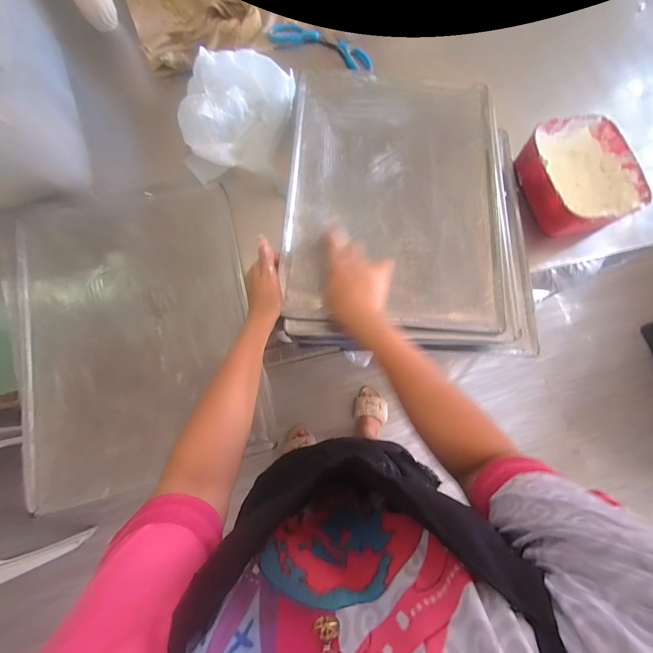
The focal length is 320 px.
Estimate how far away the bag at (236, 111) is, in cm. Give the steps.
Opposite edges: (202, 47), (202, 182)
Real span ≈ 23.9 cm
Apparent span = 182 - 47 = 135 px
Distance from the camera = focal length × real span / apparent span = 320 × 23.9 / 135 = 56.7 cm
